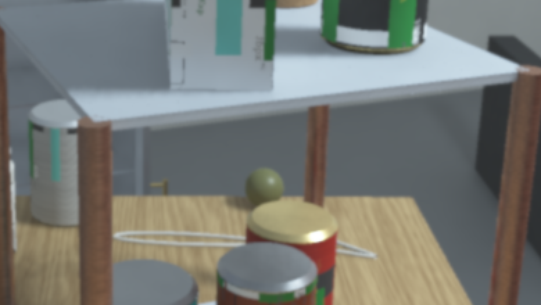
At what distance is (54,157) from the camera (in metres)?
1.001

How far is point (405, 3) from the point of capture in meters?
0.645

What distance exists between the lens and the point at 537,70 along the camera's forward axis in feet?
2.103

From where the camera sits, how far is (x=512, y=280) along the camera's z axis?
68.1cm

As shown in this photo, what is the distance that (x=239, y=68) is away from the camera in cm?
57.7

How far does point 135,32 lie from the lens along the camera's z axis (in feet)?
2.252

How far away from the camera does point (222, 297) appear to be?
70.1 centimetres

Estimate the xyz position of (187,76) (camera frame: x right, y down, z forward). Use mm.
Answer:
(-45, -41, 575)

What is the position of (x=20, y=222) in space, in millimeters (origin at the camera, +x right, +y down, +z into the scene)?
(-247, 70, 1037)

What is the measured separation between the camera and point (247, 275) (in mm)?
693

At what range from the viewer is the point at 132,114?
1.770ft
